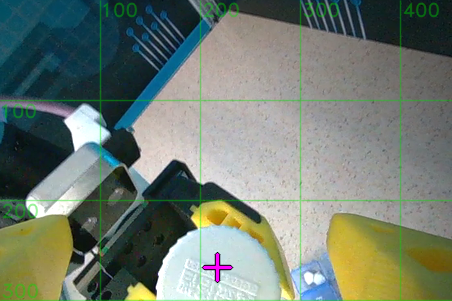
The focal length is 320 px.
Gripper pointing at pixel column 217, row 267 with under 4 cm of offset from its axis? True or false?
true
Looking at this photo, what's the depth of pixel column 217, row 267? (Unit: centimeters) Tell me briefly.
Somewhere near 10.5 cm.
